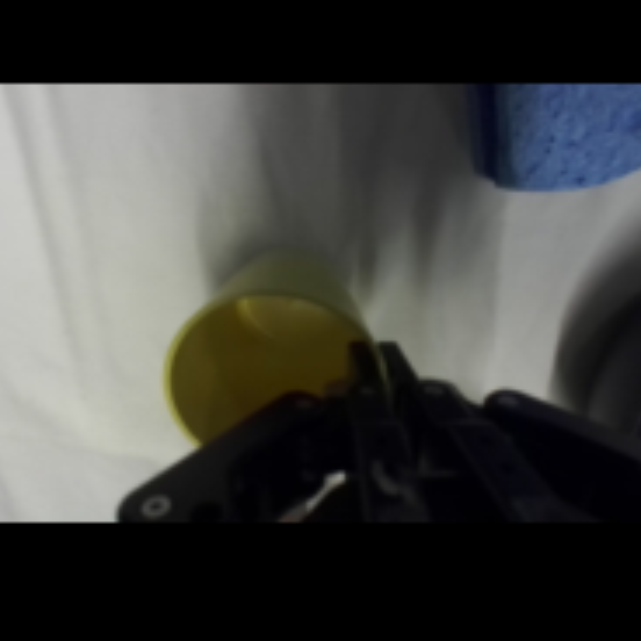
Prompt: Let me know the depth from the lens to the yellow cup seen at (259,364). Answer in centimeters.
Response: Approx. 20.0 centimeters

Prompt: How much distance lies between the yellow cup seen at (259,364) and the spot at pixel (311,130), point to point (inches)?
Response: Approx. 4.3 inches

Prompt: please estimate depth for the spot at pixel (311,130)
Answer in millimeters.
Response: Approx. 186 millimeters

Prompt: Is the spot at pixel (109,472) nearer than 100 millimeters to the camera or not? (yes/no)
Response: No

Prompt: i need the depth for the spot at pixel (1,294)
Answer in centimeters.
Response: Approx. 21.2 centimeters

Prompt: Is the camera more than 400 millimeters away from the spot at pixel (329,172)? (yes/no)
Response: No

